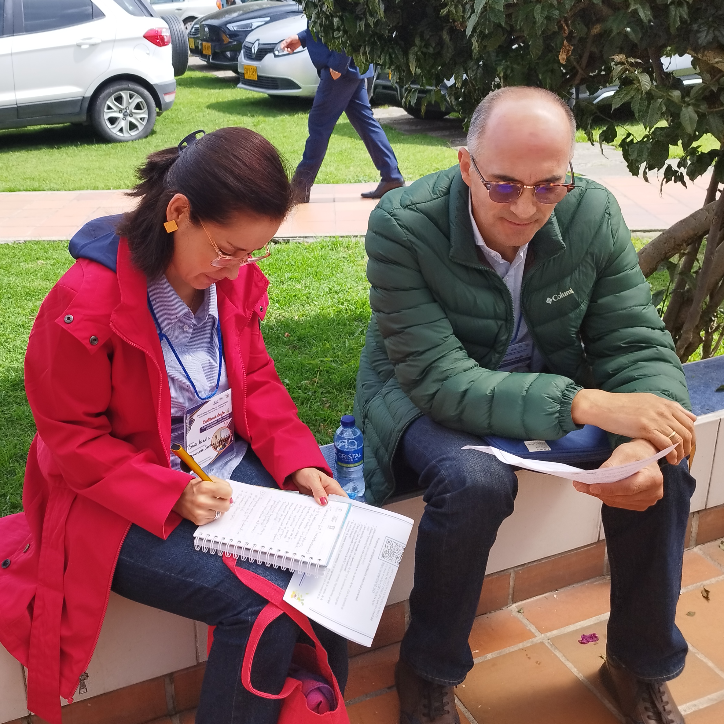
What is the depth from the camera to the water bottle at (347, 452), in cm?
177.7
